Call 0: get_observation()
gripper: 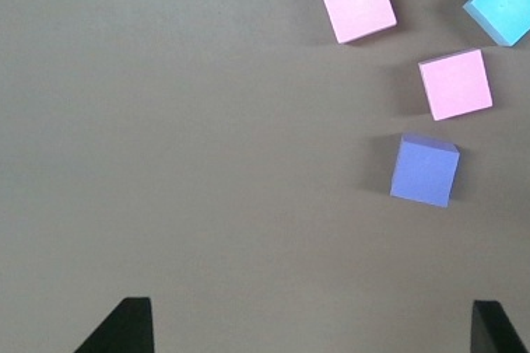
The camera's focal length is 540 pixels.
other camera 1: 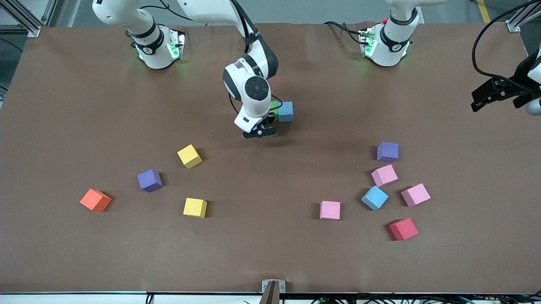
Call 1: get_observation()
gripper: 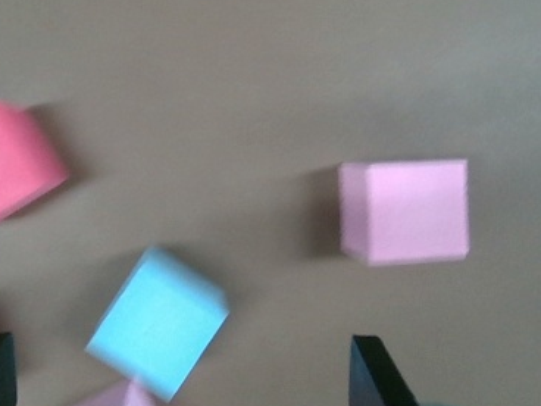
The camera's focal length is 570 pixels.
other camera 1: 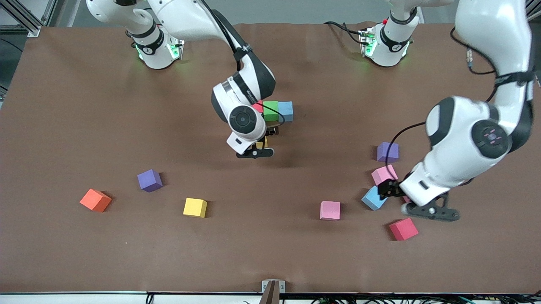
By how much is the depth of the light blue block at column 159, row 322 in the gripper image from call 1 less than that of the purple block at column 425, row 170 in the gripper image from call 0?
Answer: 0.226 m
